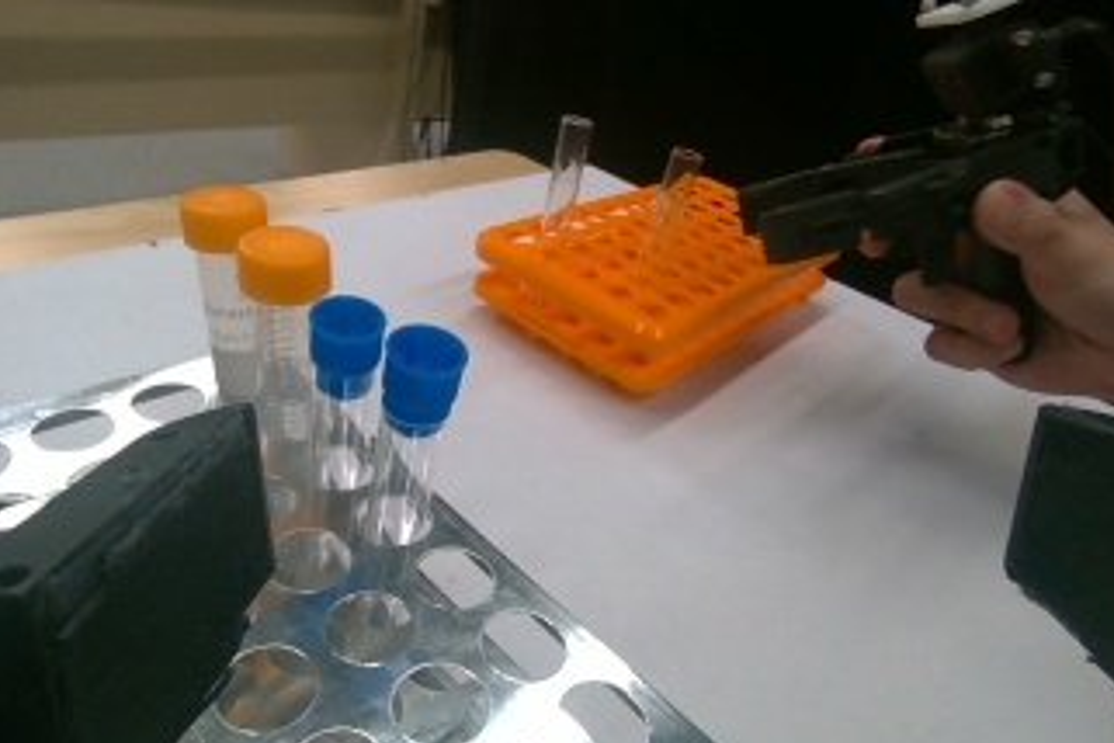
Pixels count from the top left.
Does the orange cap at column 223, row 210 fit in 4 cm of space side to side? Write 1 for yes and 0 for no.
1
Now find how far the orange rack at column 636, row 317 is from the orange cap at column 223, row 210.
A straight line from the orange cap at column 223, row 210 to the orange rack at column 636, row 317 would be 21.1 cm long.
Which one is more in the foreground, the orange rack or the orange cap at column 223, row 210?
Between the orange rack and the orange cap at column 223, row 210, the one more in the foreground is the orange cap.
